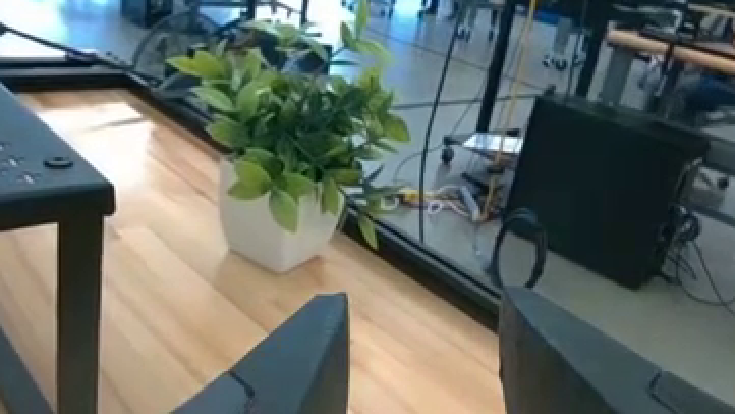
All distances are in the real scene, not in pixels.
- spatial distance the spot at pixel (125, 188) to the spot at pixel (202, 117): 14.3 centimeters
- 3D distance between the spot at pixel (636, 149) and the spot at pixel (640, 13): 85.9 centimeters
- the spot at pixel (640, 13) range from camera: 272.0 centimeters
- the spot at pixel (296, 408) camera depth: 6.4 centimeters
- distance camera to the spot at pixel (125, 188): 54.6 centimeters
